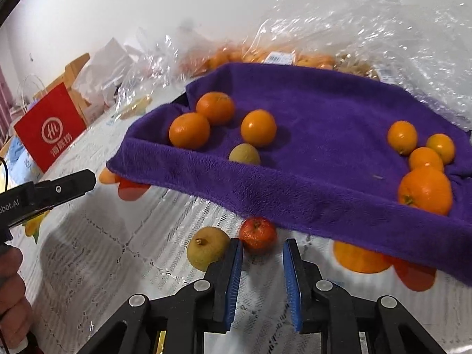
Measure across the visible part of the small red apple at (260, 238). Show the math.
Physical size ≈ 2.3 cm
Edges: (244, 221), (270, 248)
Size in pixels = √((270 - 244)² + (248 - 221)²) = 37 px
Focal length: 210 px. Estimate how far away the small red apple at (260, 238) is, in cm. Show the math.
Depth = focal length × physical size / size in pixels = 210 × 2.3 / 37 = 13.1 cm
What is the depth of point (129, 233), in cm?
14.7
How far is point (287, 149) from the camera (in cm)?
18.8
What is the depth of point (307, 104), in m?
0.243
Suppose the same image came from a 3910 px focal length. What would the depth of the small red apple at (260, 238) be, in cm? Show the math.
Depth = focal length × physical size / size in pixels = 3910 × 2.3 / 37 = 243.1 cm
